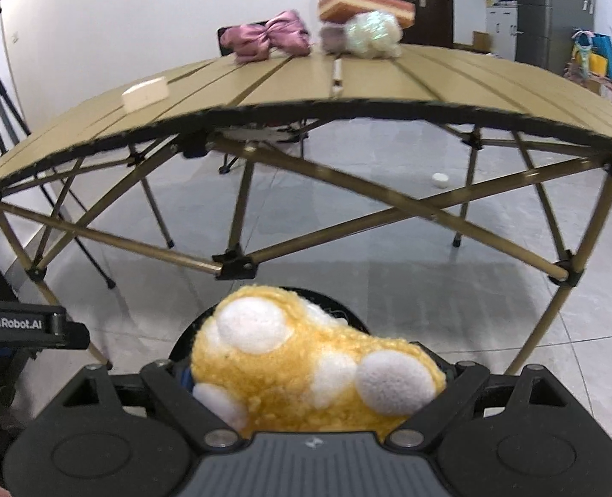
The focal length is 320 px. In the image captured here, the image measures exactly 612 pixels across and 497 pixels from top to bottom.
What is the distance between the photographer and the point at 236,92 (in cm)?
19.7

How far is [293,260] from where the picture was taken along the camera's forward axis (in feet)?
2.621

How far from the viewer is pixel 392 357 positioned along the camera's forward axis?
81mm

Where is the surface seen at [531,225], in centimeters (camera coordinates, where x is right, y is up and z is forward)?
(71.9, 8.7, 82.8)

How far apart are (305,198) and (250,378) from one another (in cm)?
95.6

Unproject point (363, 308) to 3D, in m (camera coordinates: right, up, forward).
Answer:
(0.123, -0.128, 0.660)

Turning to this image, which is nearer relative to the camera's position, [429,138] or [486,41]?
[429,138]

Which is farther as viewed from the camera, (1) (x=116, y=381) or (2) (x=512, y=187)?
(2) (x=512, y=187)

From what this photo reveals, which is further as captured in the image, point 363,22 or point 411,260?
point 411,260

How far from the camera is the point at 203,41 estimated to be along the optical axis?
152.8 centimetres

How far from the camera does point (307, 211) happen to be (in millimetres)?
967

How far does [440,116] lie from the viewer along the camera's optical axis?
0.150m

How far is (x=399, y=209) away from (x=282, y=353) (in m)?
0.200

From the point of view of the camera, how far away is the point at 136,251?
32.4 cm

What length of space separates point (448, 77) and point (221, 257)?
28.5cm

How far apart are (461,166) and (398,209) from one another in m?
1.055

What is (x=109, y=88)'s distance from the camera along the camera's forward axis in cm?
169.9

